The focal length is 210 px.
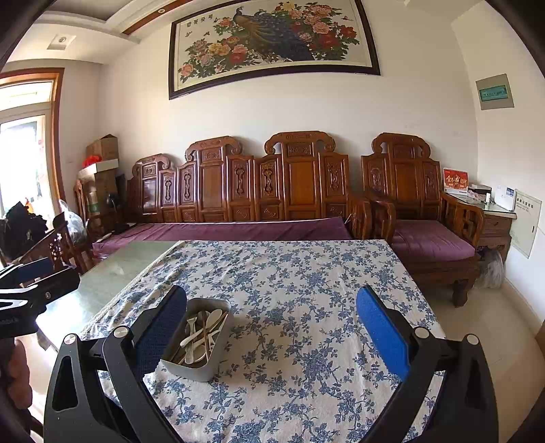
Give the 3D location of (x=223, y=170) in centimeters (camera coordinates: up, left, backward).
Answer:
(46.6, 37.3, -158.1)

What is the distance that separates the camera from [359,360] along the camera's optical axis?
0.339m

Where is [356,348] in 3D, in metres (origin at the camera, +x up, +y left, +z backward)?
(-0.251, -0.181, -0.370)

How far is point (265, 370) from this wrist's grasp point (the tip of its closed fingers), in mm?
324

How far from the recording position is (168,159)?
166.8 cm

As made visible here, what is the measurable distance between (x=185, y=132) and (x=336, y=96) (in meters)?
1.286

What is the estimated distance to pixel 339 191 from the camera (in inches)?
56.41

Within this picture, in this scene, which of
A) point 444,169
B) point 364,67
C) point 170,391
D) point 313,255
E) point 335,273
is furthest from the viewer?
point 444,169

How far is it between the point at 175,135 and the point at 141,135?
1.484 feet

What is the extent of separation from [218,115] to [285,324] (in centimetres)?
162.3

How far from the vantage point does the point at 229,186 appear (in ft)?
5.220

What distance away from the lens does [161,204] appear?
1744 mm

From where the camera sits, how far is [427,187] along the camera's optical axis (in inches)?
49.78

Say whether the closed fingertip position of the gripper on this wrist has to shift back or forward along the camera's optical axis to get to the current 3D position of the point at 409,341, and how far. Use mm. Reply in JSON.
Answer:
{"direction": "back", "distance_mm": 69}

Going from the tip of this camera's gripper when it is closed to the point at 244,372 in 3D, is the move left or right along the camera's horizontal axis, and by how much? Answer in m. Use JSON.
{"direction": "left", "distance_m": 0.053}

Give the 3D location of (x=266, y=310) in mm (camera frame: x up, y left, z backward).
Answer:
(-210, 13, -520)

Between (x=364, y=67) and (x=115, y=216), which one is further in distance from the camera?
(x=115, y=216)

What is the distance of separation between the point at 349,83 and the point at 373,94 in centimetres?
19.6

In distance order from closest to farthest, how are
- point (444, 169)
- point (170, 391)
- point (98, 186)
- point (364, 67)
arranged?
point (170, 391) < point (364, 67) < point (444, 169) < point (98, 186)

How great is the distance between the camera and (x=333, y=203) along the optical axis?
1451 millimetres

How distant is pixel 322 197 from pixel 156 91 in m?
1.858

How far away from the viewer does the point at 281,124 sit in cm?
144.6

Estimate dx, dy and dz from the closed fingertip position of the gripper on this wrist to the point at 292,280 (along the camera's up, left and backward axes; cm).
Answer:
(-12.1, -6.3, -50.6)

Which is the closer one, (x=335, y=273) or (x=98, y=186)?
(x=335, y=273)

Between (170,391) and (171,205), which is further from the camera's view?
(171,205)

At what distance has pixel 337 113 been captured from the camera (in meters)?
1.335

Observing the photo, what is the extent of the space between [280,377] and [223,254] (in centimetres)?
58.3
